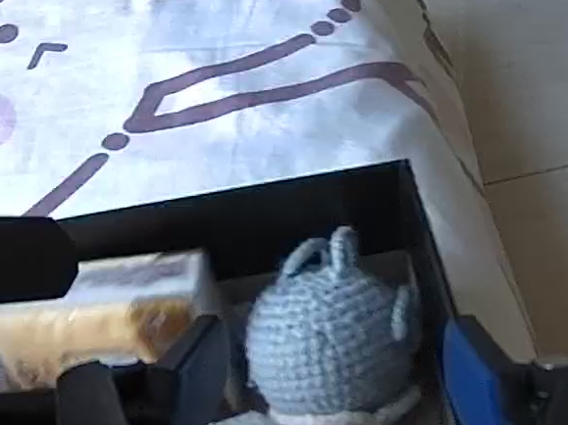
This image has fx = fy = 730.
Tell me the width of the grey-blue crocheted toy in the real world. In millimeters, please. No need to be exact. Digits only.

55

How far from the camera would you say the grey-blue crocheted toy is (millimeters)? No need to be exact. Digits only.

198

